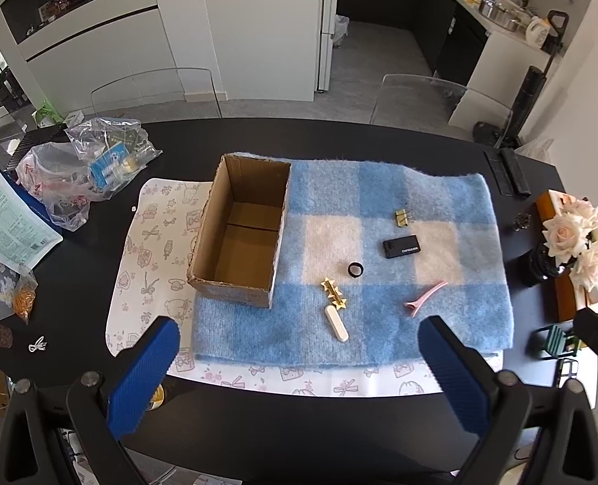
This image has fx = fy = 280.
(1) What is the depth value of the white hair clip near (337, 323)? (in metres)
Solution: roughly 0.408 m
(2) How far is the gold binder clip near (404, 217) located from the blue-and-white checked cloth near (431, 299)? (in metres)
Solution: roughly 0.154 m
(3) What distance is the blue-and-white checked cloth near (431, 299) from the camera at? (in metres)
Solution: roughly 0.429 m
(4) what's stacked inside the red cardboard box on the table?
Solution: the cardboard box is brown, not red, and it looks empty.
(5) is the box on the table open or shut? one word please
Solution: open
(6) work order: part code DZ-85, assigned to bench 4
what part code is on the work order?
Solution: the part code on the work order is DZ-85.
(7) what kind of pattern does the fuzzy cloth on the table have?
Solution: big checks
